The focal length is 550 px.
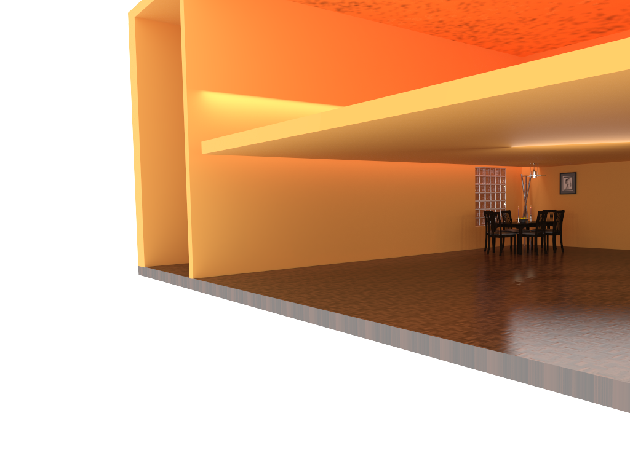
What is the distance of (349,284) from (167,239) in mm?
4077

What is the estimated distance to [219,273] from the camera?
26.1 feet

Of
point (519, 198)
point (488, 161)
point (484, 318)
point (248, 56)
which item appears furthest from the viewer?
point (519, 198)

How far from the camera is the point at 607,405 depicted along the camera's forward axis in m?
3.12

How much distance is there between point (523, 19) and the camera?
9624 millimetres

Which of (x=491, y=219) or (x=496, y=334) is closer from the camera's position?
(x=496, y=334)

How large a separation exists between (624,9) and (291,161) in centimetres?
622

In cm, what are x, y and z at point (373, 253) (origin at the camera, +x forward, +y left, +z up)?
(974, -104, -31)

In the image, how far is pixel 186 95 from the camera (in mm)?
7575

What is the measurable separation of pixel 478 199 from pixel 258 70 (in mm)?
5675

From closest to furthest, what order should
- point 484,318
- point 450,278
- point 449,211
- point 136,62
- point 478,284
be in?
point 484,318
point 478,284
point 450,278
point 136,62
point 449,211

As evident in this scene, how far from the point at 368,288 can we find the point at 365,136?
1853 mm

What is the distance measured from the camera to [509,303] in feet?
17.6

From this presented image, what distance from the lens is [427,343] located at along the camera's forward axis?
4.20 meters

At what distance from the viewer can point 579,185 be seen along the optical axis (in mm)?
11295

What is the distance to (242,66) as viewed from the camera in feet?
26.4

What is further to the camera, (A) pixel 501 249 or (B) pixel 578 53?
(A) pixel 501 249

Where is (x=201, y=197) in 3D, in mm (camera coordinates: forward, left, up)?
(7753, 1613, 546)

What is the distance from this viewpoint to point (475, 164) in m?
10.5

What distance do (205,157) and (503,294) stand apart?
14.5ft

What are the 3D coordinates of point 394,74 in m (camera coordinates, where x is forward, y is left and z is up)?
(9.89, -1.43, 2.94)

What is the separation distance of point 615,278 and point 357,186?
4242 millimetres

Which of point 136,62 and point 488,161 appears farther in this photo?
point 488,161
